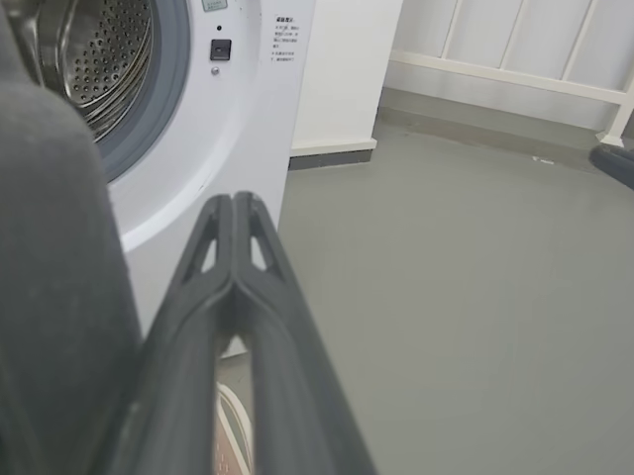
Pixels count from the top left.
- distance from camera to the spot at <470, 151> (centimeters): 176
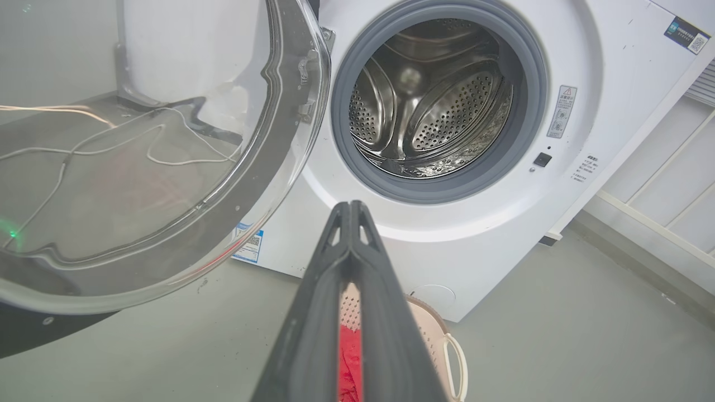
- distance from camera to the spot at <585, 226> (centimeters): 162
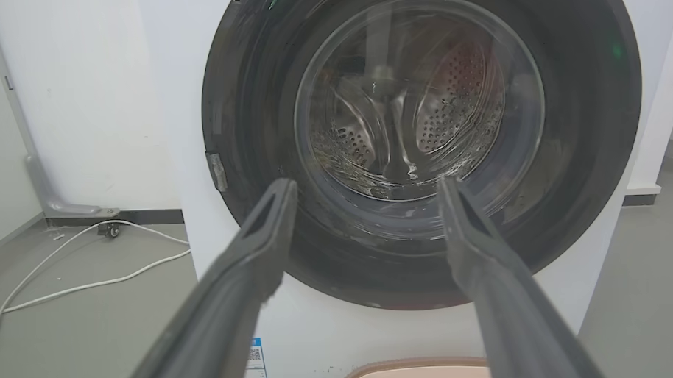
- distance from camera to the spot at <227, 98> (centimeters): 40
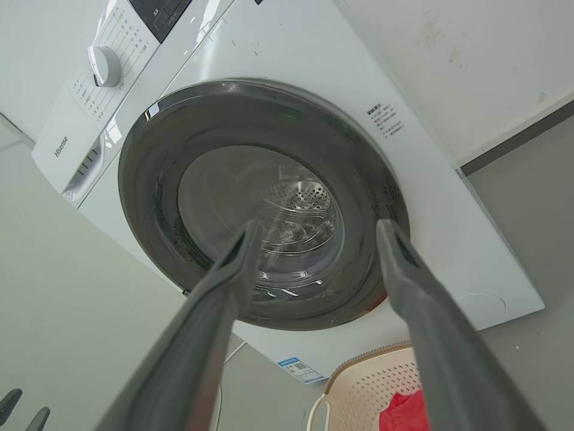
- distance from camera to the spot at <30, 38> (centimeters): 108
